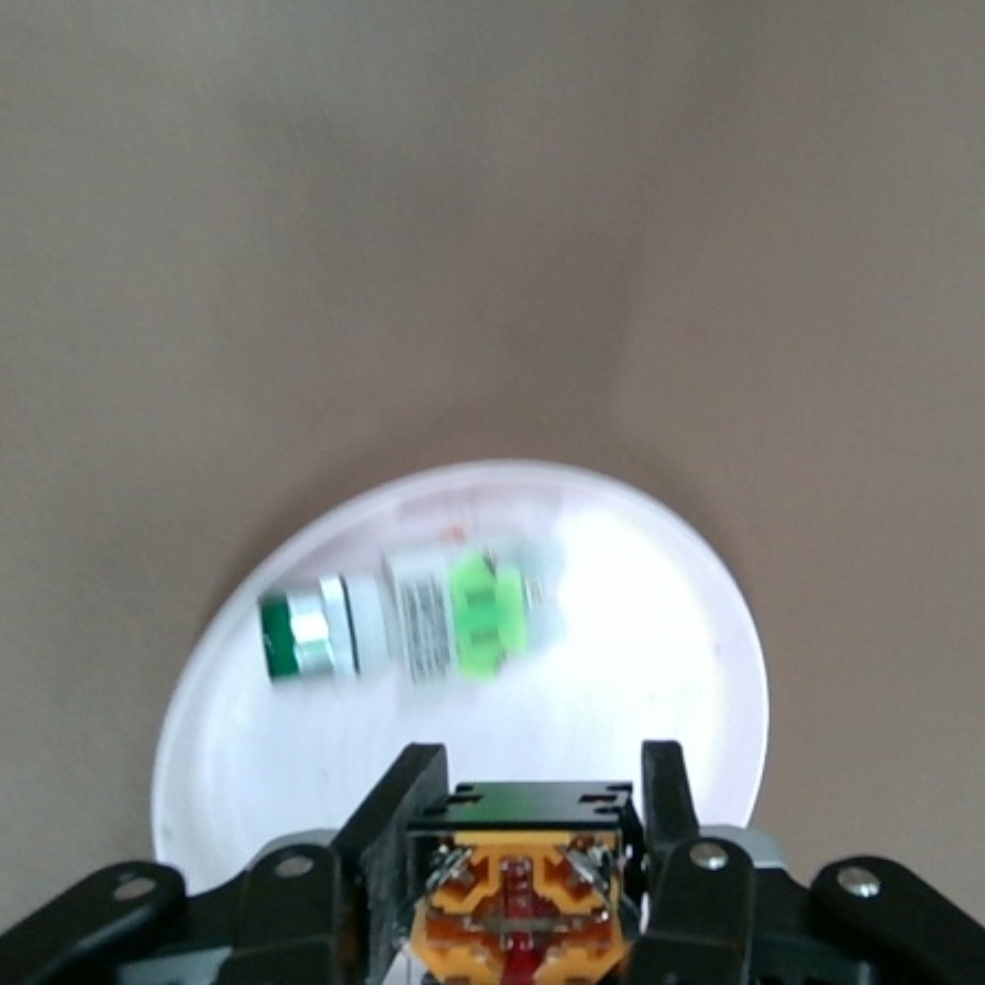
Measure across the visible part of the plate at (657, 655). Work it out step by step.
Actual span ≈ 17.3 cm
Edge pixels: (173, 697), (753, 625)
Apparent span = sqrt((753 - 173)^2 + (697 - 625)^2) = 584 px
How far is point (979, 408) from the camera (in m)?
0.32
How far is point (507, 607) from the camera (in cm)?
23.6
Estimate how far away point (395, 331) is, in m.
0.24
